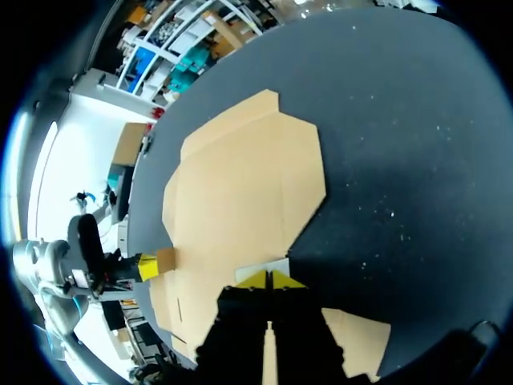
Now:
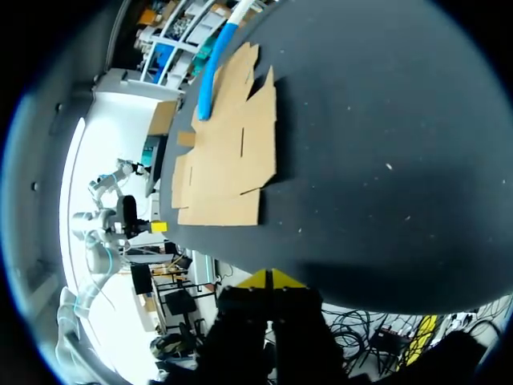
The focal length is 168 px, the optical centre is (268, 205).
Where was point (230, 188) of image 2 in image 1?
out of view
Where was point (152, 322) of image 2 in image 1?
[127, 350]
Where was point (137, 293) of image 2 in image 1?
[111, 329]
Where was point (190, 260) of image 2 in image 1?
hidden
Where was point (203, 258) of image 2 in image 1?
hidden
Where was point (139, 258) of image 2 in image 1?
[110, 296]
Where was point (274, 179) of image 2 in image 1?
out of view
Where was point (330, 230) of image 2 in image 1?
out of view
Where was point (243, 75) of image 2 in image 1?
[275, 211]
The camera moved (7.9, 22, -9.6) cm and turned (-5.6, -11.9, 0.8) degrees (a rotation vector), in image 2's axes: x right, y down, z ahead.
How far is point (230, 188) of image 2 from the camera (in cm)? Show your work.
Same point in image 1: out of view, so can't triangulate
Depth by eye ≈ 21.8 cm
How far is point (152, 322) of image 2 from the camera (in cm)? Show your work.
Same point in image 1: (127, 350)
Lens distortion: too large to triangulate
Depth by eye ≈ 209.3 cm
